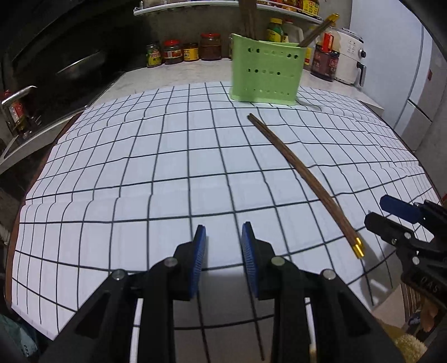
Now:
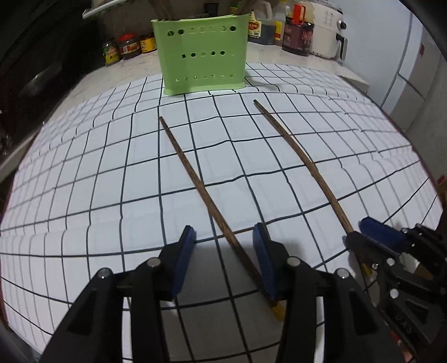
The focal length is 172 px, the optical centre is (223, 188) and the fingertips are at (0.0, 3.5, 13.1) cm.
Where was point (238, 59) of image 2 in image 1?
[295, 81]
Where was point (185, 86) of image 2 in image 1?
[251, 96]
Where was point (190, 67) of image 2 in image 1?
[259, 81]
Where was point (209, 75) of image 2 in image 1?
[272, 91]
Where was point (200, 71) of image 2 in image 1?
[266, 85]
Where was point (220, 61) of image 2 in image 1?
[282, 80]
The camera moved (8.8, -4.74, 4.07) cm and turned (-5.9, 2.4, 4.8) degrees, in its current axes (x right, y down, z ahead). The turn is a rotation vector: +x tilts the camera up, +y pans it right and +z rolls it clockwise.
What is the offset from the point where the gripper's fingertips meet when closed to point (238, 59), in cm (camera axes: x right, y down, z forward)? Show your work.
Same point in image 1: (295, 81)
Lens distortion: too large to triangulate
Estimated depth ≈ 20.9 cm
Right of the camera ≈ 2.4 cm
Down from the camera ≈ -19.9 cm
Offset = (right, down, depth) - fingertips = (2.4, -19.9, 20.9) - (0.0, 3.5, 13.1) = (2.4, -23.4, 7.8) cm
Between the fingers? no
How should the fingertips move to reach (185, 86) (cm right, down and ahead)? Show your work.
Same point in image 1: (251, 96)
Lens distortion: too large to triangulate
Estimated depth ≈ 23.7 cm
Right of the camera ≈ -6.1 cm
Down from the camera ≈ -16.3 cm
Offset = (right, down, depth) - fingertips = (-6.1, -16.3, 23.7) - (0.0, 3.5, 13.1) = (-6.1, -19.8, 10.6) cm
Between the fingers? no
